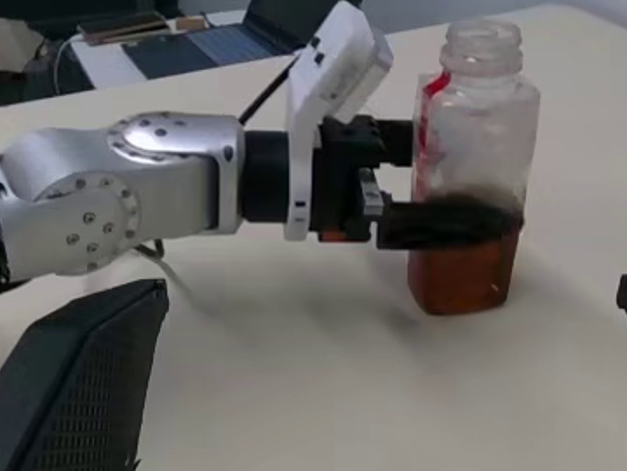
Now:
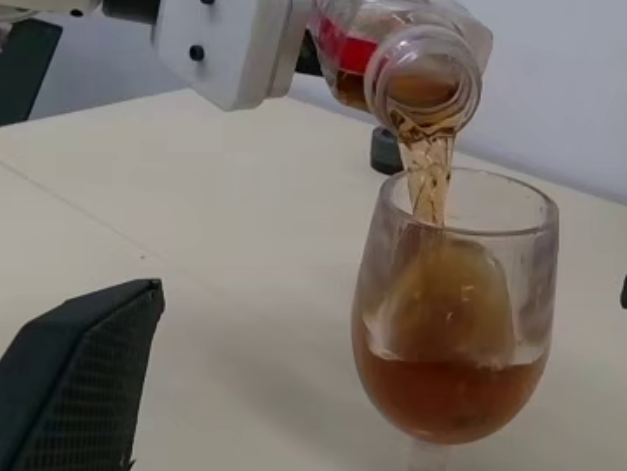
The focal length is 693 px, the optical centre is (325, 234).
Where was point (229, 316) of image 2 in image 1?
[547, 274]
